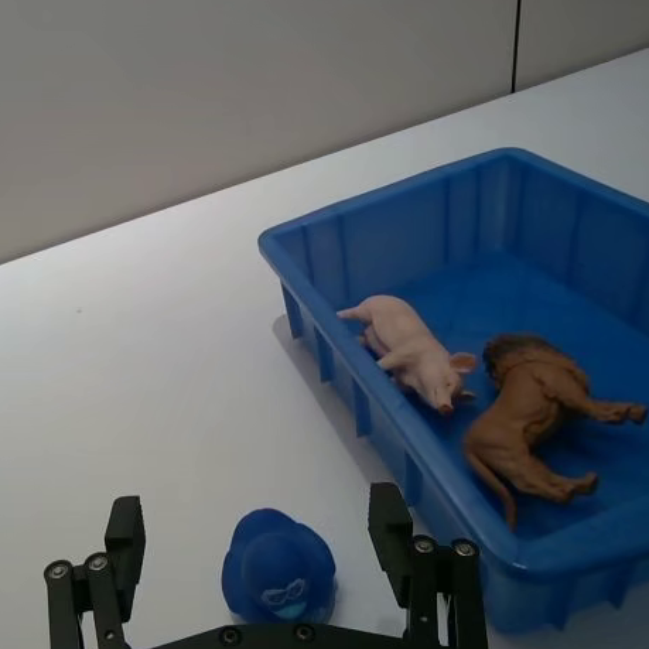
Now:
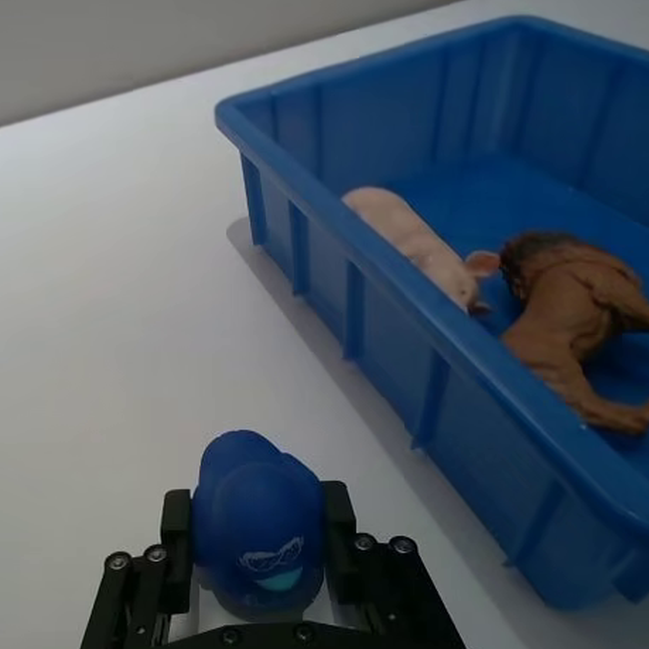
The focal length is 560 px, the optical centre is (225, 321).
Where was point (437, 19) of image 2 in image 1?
[465, 116]
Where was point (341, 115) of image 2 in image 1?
[360, 236]
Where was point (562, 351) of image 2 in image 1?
[515, 435]
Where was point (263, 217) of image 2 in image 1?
[300, 319]
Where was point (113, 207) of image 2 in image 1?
[183, 302]
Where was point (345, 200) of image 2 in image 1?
[360, 309]
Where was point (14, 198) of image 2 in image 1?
[106, 295]
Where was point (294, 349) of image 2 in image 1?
[321, 425]
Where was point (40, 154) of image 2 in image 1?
[125, 255]
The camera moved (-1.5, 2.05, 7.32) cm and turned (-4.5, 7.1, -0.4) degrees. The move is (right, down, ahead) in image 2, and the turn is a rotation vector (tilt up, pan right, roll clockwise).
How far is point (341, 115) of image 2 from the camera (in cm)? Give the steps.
In image 1: (360, 236)
Lens distortion: small
With the camera's turn undone = (360, 236) rotated by (4.5, -7.1, 0.4) degrees = (290, 193)
Disparity in y = 193 - 115 = 78 px
Pixels from centre = 193 - 321 = -128 px
Depth = (focal length * move down - pixels from centre * move ahead) / disparity = (560 * 2.05 - (-128) * 7.32) / 78 = (1148 - (-936.96)) / 78 = 2084.96 / 78 = 26.7 cm
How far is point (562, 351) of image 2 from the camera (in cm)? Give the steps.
In image 1: (515, 435)
Lens distortion: small
With the camera's turn undone = (515, 435) rotated by (4.5, -7.1, 0.4) degrees = (428, 387)
Disparity in x = 428 - 562 = -134 px
Pixels from centre = 428 - 225 = 203 px
Depth = (focal length * move right - pixels from centre * move ahead) / disparity = (560 * (-1.5) - 203 * 7.32) / (-134) = (-840 - 1485.96) / (-134) = -2325.96 / (-134) = 17.4 cm
